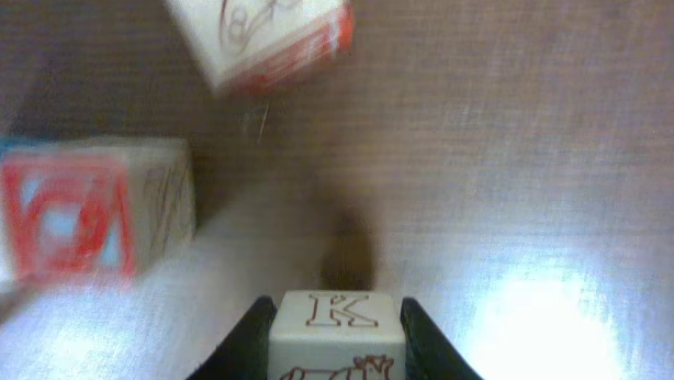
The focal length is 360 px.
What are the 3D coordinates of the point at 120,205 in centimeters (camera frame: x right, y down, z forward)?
(-4.6, 0.3, 7.5)

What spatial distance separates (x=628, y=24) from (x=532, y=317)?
8.4 centimetres

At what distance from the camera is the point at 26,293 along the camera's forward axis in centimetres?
11.9

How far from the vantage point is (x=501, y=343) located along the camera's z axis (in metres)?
0.11

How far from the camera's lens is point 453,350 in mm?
66

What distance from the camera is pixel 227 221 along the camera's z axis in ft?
0.35

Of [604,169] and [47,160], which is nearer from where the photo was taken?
[47,160]

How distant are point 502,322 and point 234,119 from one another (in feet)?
0.33

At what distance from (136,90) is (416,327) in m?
0.10

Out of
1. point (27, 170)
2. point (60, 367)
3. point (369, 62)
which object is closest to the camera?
point (27, 170)

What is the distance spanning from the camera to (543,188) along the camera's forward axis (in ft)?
0.33

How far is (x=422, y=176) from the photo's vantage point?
101mm

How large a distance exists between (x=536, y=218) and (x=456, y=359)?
0.06 m

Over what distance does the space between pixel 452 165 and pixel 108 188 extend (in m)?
0.09

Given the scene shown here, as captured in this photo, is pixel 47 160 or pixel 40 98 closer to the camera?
pixel 47 160

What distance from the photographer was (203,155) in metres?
0.10

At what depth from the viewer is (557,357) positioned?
11.1 centimetres

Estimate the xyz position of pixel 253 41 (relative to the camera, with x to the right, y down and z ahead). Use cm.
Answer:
(-1.6, -2.8, 6.6)

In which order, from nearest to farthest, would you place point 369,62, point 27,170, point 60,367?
1. point 27,170
2. point 369,62
3. point 60,367

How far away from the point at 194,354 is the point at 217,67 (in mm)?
98

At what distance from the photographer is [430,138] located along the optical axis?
9.9 cm

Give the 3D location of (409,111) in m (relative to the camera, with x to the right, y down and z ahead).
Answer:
(0.020, -0.022, 0.098)
